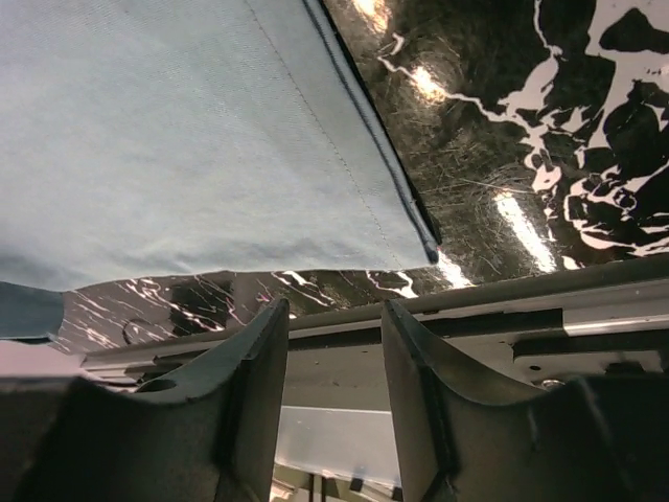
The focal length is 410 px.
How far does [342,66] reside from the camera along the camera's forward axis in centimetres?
13.3

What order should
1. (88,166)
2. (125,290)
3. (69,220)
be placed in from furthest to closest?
(125,290) → (69,220) → (88,166)

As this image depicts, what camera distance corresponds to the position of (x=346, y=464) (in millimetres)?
726

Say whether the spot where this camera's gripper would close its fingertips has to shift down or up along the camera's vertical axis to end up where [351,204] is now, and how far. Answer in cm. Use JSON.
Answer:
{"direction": "up", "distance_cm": 4.2}

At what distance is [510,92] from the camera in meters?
0.124

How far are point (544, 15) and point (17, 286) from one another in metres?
0.497

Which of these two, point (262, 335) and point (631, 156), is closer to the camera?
point (262, 335)

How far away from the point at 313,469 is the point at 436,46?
917 mm

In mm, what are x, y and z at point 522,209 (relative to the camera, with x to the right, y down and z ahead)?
(72, -18, 159)

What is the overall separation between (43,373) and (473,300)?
80.4 centimetres

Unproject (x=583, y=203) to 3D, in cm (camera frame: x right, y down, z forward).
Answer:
(8.9, -1.9, 14.8)

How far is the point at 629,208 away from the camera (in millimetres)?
144

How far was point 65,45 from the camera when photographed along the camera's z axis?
16.1cm

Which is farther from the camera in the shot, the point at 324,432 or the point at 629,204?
the point at 324,432

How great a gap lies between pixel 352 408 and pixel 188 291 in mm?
216

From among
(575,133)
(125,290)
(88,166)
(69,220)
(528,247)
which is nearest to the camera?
(575,133)

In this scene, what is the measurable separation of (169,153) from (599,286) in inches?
8.32

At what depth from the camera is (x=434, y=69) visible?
0.126 m

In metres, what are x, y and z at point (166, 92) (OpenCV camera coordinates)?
(-0.070, -0.066, 0.164)

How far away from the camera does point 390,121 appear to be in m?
0.145

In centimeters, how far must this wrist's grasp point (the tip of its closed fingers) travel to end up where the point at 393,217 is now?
5.3

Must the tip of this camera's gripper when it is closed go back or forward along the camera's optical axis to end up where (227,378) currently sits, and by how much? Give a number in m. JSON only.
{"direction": "back", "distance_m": 0.071}

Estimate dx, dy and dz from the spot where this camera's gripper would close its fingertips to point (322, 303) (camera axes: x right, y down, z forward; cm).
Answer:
(-0.9, 1.3, 12.2)

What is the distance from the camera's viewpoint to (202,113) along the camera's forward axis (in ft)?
0.551

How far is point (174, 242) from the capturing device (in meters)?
0.260

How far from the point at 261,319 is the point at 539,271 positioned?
130 millimetres

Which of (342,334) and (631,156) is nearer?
(631,156)
